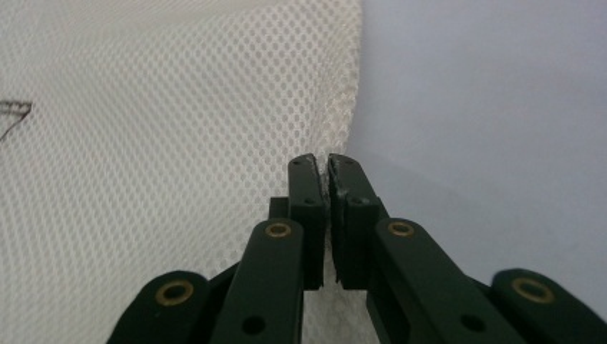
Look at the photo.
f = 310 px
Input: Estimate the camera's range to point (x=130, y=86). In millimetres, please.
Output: 157
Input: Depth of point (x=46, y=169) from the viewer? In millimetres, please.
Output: 150
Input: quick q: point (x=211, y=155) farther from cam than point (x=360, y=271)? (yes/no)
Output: Yes.
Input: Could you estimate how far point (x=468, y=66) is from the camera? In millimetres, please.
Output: 137
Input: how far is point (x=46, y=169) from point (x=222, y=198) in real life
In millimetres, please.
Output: 100
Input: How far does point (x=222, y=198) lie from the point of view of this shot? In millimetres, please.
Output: 118
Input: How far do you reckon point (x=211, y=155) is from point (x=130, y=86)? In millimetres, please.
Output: 66
